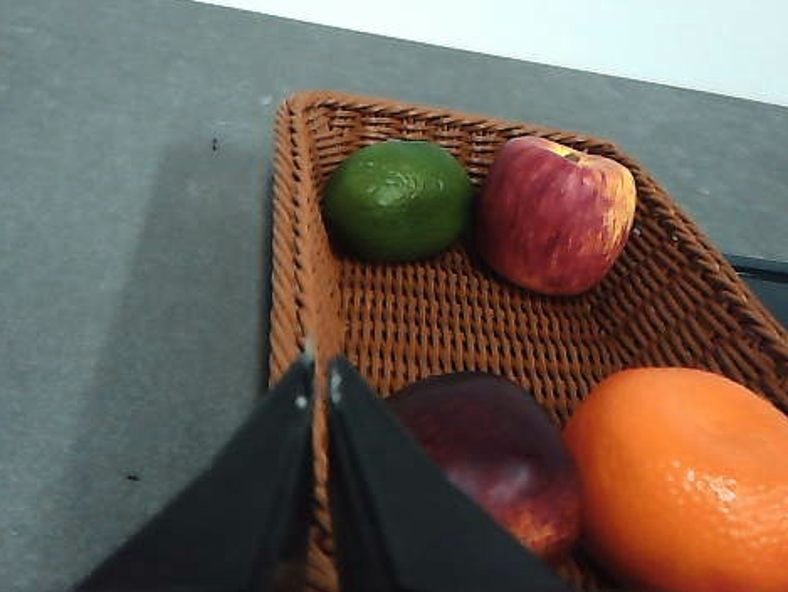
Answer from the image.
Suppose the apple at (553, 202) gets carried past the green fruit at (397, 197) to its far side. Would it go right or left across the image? Left.
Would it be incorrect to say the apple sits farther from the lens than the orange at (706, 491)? No.
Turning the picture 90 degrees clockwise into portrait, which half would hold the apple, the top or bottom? Bottom.
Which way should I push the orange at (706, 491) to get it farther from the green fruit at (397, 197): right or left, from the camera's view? Right.
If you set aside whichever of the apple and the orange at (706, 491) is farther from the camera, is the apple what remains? No.
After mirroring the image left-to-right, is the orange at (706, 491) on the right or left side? Left.
